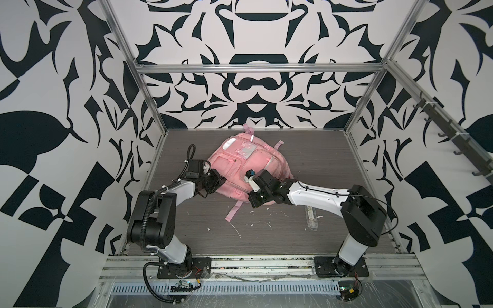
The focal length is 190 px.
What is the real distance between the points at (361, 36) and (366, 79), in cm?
23.7
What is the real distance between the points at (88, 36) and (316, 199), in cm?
93.7
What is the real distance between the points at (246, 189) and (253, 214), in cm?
12.0
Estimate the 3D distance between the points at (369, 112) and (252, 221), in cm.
87.2
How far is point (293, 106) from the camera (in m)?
1.162
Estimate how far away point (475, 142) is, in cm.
57.5
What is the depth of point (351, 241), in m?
0.558
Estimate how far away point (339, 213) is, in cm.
50.5
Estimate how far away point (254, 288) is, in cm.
71.7
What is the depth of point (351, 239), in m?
0.551
